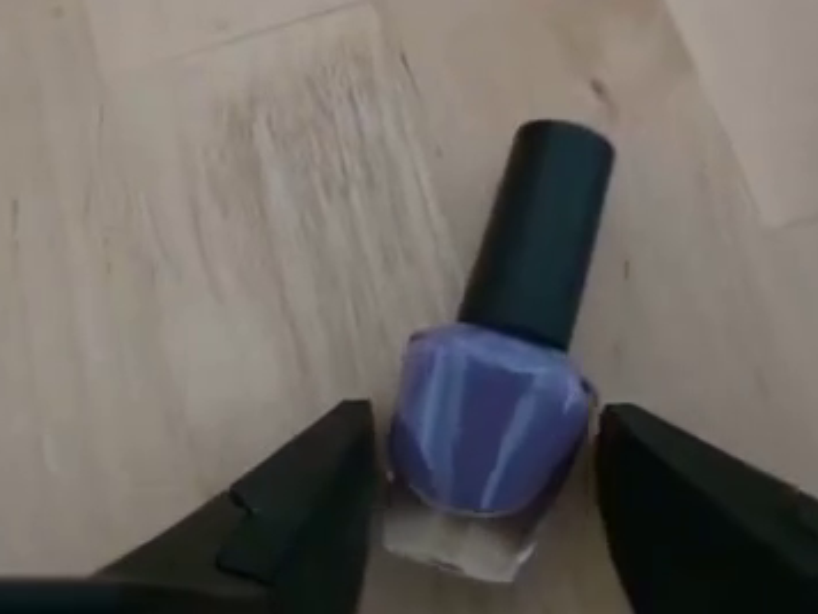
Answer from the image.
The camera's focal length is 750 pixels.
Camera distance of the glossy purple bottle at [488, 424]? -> 87 mm
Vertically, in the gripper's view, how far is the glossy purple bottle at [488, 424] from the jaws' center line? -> 12 mm up
